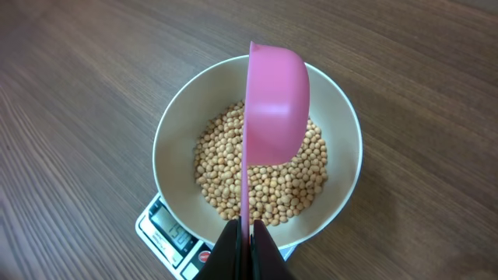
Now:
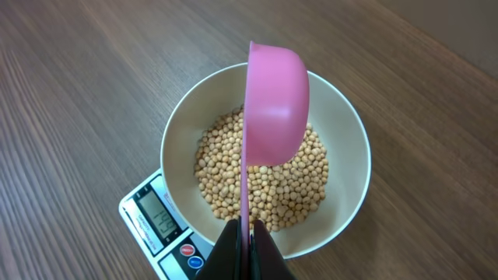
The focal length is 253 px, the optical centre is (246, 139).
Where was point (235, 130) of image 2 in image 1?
[225, 130]
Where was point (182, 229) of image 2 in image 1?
[197, 238]
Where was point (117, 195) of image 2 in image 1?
[132, 217]
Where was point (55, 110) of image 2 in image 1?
[64, 149]
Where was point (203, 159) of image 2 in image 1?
[201, 165]
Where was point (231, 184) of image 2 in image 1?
[231, 184]
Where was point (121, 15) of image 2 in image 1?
[106, 46]
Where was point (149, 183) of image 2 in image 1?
[158, 200]
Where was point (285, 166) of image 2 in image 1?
hidden
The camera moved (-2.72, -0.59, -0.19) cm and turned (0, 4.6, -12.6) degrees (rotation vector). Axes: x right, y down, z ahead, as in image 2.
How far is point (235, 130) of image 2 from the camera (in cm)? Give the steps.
Match in image 1: (225, 130)
Lens distortion: small
Without the rotation = (225, 130) rotated by (0, -4.6, 12.6) degrees = (207, 123)
Parallax in x = 207 - 235 = -28 px
Pixels from centre = 207 - 246 = -39 px
Depth = (focal length * move right - pixels from centre * move ahead) / parallax = (253 * (-2.72) - (-39) * (-0.19)) / (-28) = (-688.16 - 7.41) / (-28) = -695.57 / (-28) = 24.8 cm
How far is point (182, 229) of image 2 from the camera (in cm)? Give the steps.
Match in image 1: (197, 238)
Lens distortion: small
Without the rotation = (197, 238) rotated by (0, -4.6, 12.6) degrees = (155, 225)
Parallax in x = 155 - 182 = -27 px
Pixels from centre = 155 - 246 = -91 px
Depth = (focal length * move right - pixels from centre * move ahead) / parallax = (253 * (-2.72) - (-91) * (-0.19)) / (-27) = (-688.16 - 17.29) / (-27) = -705.45 / (-27) = 26.1 cm
